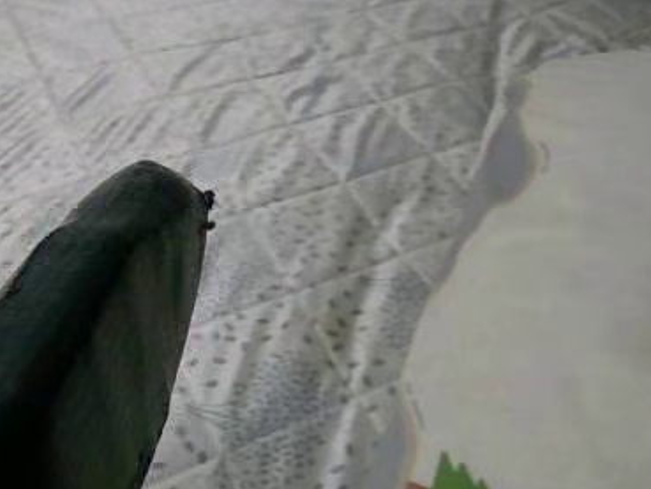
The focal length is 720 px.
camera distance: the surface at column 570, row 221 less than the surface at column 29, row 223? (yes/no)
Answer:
Yes.
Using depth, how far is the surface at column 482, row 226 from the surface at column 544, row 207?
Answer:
4.2cm.
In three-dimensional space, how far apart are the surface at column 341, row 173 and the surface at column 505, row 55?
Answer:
28.7cm.
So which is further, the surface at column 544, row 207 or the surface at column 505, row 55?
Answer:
The surface at column 505, row 55.
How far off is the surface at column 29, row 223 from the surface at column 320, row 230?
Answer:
24.0cm.
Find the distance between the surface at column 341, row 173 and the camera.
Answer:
66.5cm.
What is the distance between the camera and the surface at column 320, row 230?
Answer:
61.2cm.
